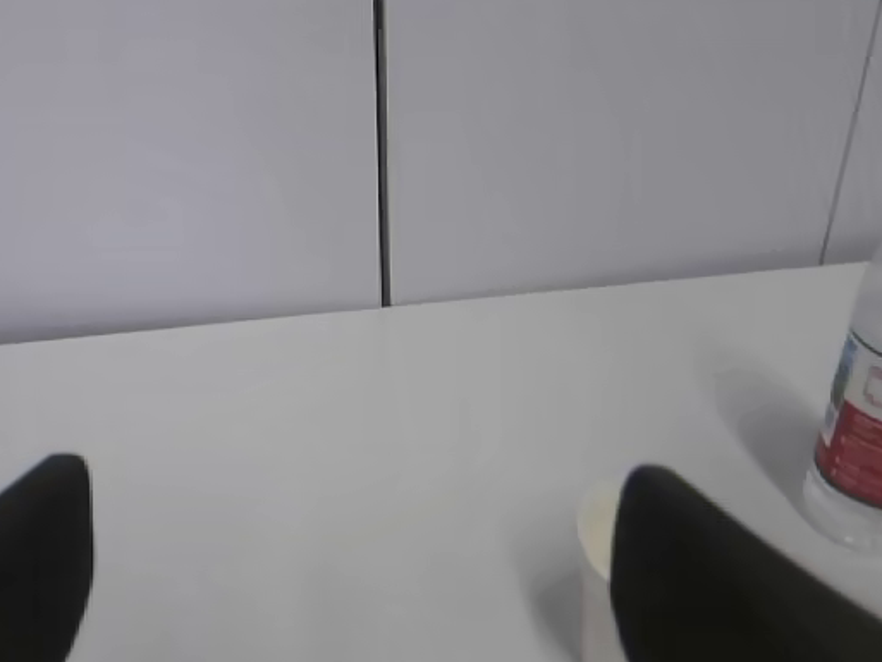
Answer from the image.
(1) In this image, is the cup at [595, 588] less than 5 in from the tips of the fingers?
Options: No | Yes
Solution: No
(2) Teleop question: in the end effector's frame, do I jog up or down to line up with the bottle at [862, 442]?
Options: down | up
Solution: down
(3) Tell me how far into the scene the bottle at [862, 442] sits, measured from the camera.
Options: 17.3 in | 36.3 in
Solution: 17.3 in
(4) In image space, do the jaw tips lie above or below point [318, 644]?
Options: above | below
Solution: above
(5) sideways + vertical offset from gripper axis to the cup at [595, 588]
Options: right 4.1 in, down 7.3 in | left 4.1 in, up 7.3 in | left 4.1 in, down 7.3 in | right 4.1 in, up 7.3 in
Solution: right 4.1 in, down 7.3 in
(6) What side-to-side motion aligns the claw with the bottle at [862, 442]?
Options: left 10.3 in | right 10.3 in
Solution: right 10.3 in
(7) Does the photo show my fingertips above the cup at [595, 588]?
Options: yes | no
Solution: yes
